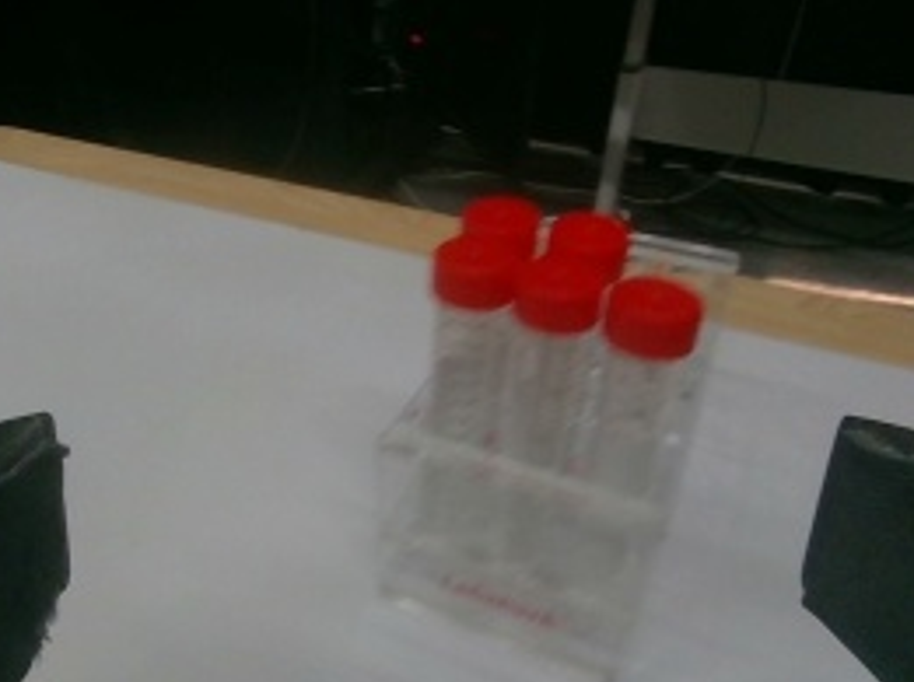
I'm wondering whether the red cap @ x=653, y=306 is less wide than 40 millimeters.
yep
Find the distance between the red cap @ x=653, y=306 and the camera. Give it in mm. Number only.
169
